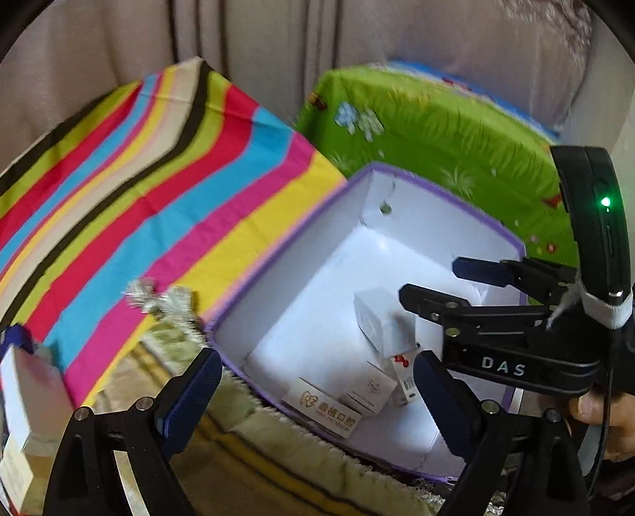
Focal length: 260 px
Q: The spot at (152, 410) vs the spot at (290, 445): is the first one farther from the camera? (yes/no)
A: No
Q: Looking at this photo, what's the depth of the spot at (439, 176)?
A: The camera is 44.9 centimetres from the spot at (439, 176).
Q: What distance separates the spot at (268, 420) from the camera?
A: The camera is 11.5 centimetres from the spot at (268, 420).
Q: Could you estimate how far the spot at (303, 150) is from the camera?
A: Approximately 32.5 centimetres.
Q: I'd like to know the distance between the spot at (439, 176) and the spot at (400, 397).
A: Roughly 41.0 centimetres.
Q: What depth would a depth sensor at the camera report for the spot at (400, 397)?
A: The depth is 22.3 centimetres.
